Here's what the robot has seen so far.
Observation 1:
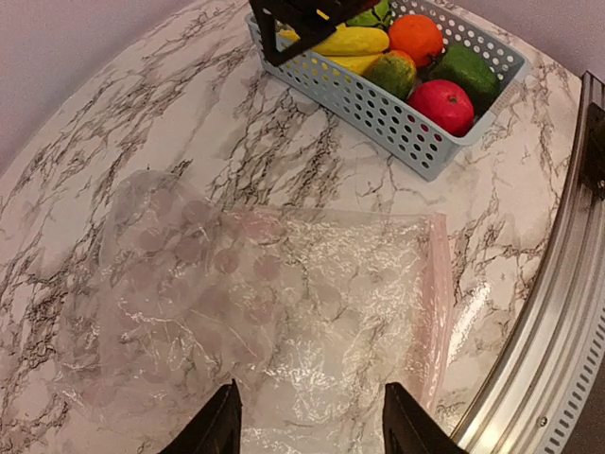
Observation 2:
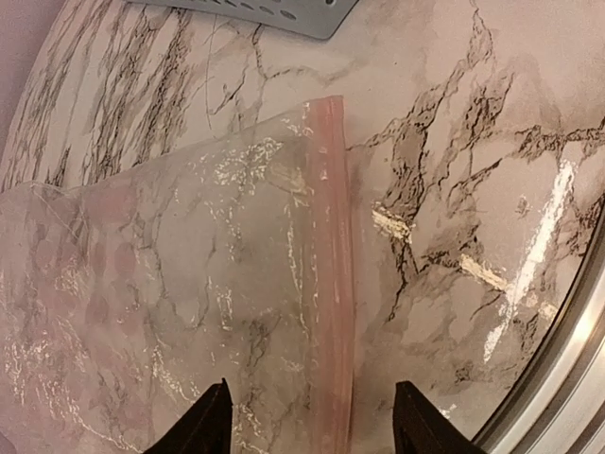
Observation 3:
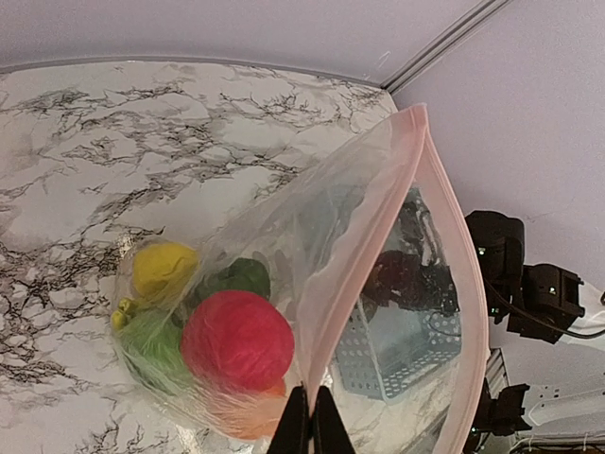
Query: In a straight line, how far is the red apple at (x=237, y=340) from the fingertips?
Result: About 4.3 inches
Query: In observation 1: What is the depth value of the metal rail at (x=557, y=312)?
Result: About 10.2 inches
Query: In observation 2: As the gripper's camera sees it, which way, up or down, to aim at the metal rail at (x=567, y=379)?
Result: Down
